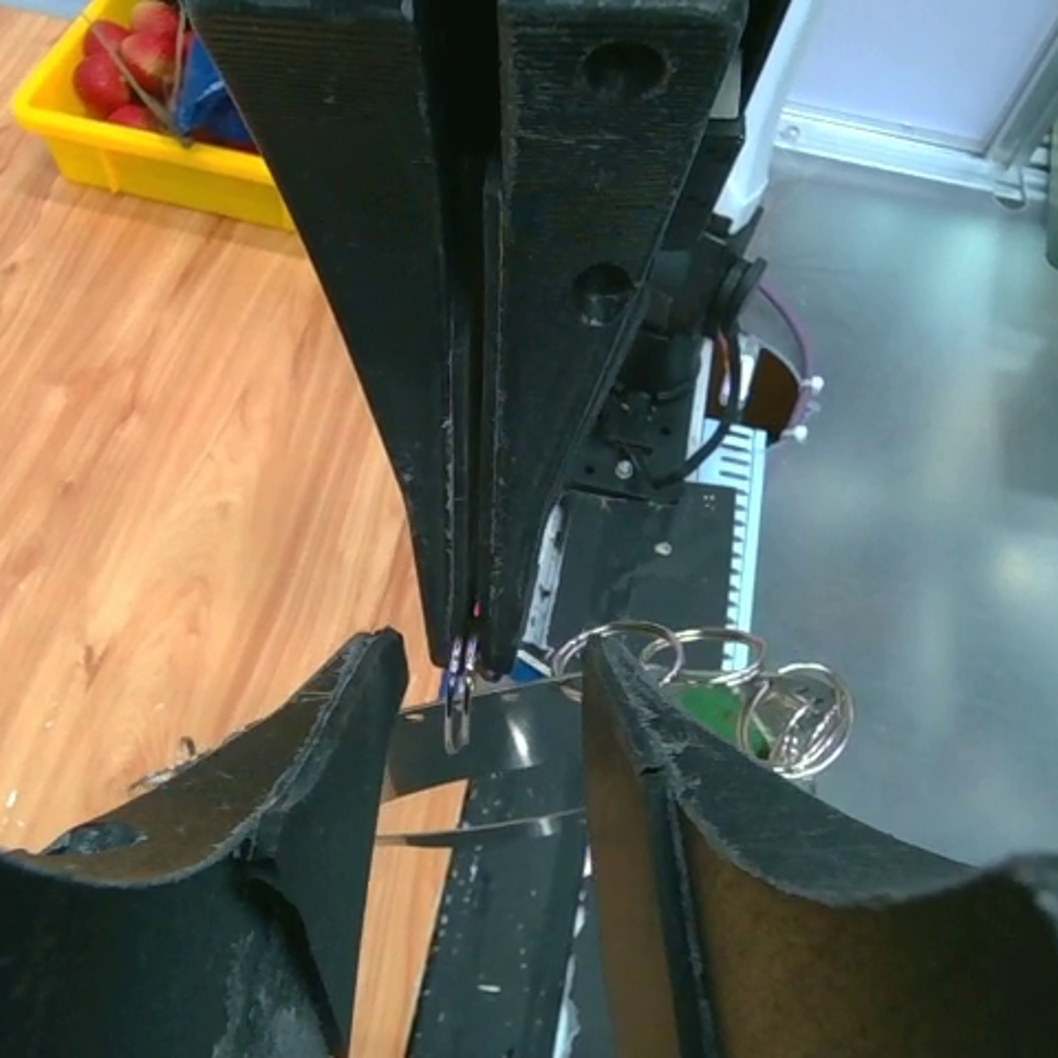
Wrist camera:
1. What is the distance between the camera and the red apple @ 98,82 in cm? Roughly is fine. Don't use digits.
Sixty-three centimetres.
